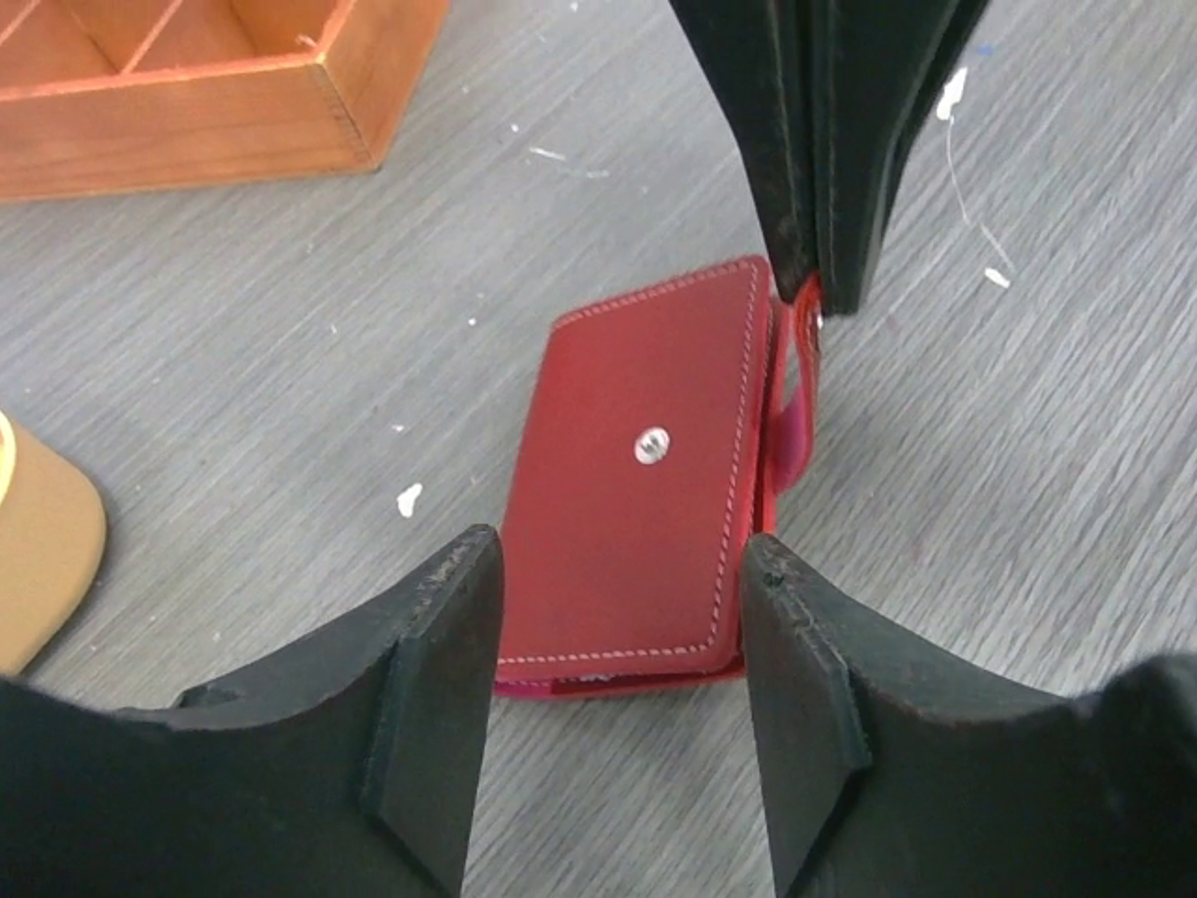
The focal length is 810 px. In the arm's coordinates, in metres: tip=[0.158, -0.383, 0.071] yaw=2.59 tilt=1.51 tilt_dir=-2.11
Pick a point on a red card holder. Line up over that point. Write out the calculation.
Red card holder: pixel (648, 477)
Going straight down, the gripper lands at: (636, 593)
Gap right in the picture ≈ 0.003 m
Gap up in the picture ≈ 0.027 m
Picture right, in the arm's axes = (cos(yaw), sin(yaw)) = (cos(2.59), sin(2.59)) = (-0.852, 0.524)
Picture up, in the arm's axes = (-sin(yaw), cos(yaw)) = (-0.524, -0.852)
Move = gap right × picture right + gap up × picture up = 0.003 × (-0.852, 0.524) + 0.027 × (-0.524, -0.852) = (-0.017, -0.021) m
Target = tip + move = (0.158, -0.383) + (-0.017, -0.021) = (0.141, -0.404) m
Distance to move = √((-0.017)² + (-0.021)²) = 0.027 m
Lined up already (within 0.02 m)? 0.027 ≥ 0.02, so no
